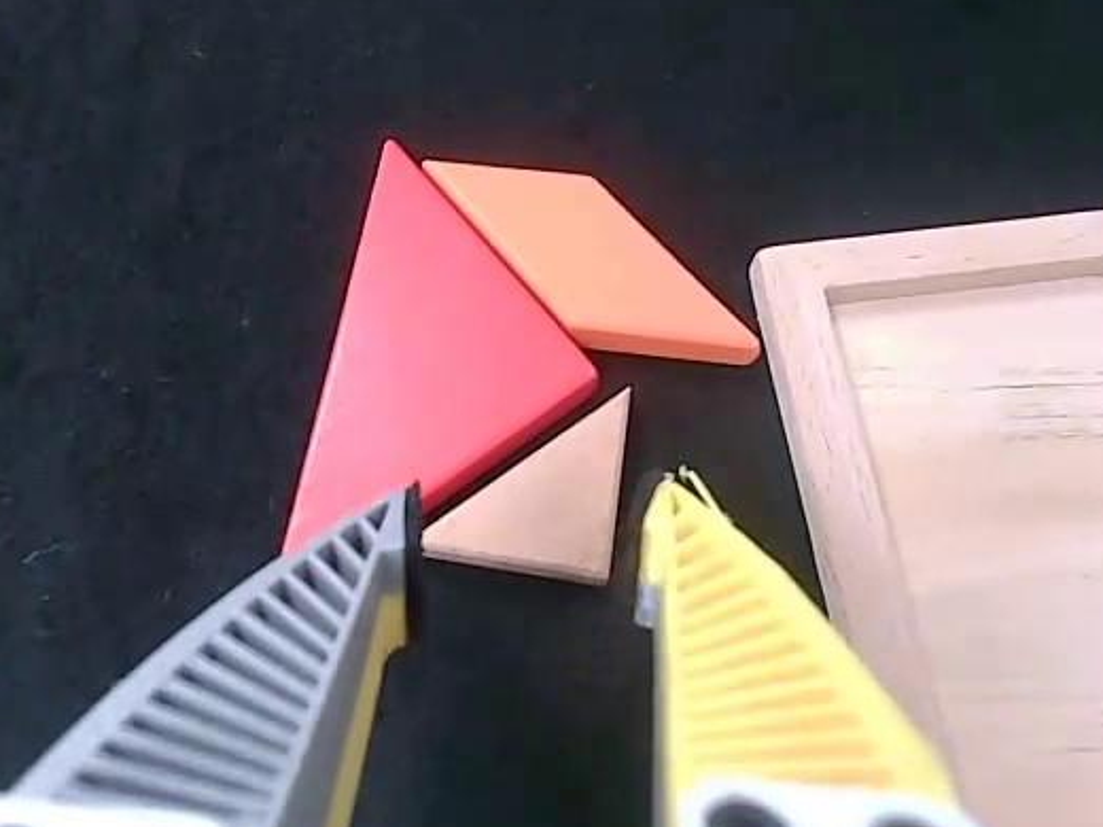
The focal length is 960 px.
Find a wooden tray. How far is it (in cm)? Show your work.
Location: (972, 372)
Edges: (959, 227), (959, 783)
Apparent span = 783 − 227 = 556 px
Physical span ≈ 9.7 cm
Depth = focal length × physical span / apparent span = 960 × 9.7 / 556 = 16.7 cm
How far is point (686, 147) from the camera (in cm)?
19.6
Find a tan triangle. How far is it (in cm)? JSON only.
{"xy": [544, 520], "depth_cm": 15.9}
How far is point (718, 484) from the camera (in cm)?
16.7
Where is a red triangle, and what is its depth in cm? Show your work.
Location: (450, 361)
Edges: (333, 344), (574, 405)
Apparent span = √((574 − 333)² + (405 − 344)²) = 249 px
Physical span ≈ 4.4 cm
Depth = focal length × physical span / apparent span = 960 × 4.4 / 249 = 17.0 cm
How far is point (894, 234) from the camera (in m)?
0.182
